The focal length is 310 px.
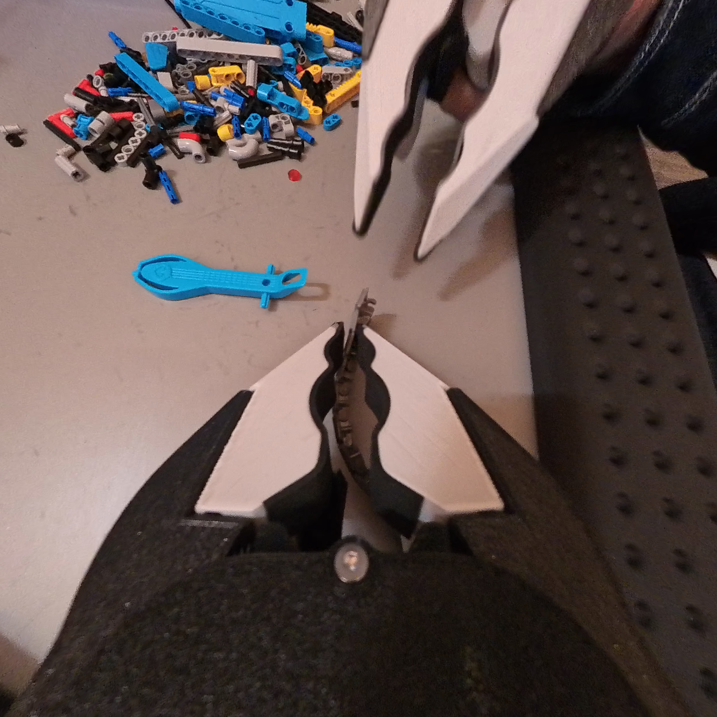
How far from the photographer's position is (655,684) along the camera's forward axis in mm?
43

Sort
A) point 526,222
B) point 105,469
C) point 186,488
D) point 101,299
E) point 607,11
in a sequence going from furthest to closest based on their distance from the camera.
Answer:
point 526,222 > point 101,299 > point 105,469 > point 607,11 > point 186,488

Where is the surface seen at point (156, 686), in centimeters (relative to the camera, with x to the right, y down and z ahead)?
(-2.5, 4.1, 3.9)

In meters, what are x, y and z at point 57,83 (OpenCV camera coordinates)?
(-0.214, -0.196, 0.222)

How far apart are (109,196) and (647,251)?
341mm

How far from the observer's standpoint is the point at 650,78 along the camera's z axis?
212 millimetres

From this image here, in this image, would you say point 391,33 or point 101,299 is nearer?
point 391,33

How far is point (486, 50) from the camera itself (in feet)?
0.447

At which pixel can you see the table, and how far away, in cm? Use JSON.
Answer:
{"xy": [102, 368], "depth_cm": 16.4}

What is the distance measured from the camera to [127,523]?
6.0 centimetres

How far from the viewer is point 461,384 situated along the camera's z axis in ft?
0.595

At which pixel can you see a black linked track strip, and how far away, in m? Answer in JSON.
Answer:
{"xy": [347, 409], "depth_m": 0.170}

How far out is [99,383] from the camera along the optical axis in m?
0.161

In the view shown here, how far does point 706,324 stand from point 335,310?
33.0 centimetres

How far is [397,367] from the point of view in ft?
0.346

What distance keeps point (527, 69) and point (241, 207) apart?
16.4 cm

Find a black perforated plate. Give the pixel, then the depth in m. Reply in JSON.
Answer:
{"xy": [629, 349], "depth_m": 0.176}

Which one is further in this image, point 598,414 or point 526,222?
point 526,222

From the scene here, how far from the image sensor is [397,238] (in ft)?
0.687

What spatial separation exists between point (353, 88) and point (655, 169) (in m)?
0.272
